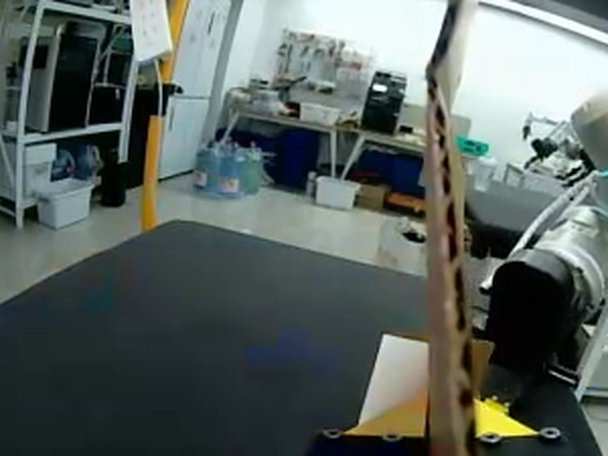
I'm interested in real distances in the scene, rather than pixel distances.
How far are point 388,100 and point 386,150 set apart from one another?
0.538m

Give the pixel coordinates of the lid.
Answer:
(450, 169)

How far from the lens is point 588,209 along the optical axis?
0.403m

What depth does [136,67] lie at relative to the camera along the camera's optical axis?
3.373m

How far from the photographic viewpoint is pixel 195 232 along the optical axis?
2.519 feet

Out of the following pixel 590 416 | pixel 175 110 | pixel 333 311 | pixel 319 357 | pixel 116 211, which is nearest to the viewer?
pixel 319 357

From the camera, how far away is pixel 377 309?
0.577 m

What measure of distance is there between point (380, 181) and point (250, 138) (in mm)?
1544

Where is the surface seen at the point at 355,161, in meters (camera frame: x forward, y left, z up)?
(4.468, -0.531, 0.705)

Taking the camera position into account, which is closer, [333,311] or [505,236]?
[333,311]

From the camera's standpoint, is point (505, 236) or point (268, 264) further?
point (505, 236)

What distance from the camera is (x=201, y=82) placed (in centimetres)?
433.6

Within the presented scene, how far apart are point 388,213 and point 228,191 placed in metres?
1.601

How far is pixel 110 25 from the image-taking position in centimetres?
317.7

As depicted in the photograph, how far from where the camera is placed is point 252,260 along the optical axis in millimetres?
683

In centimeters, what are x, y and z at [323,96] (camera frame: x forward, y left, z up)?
(487.2, -16.9, 153.0)

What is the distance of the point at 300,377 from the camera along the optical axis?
41.1 centimetres

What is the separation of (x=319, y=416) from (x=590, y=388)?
5.463 ft
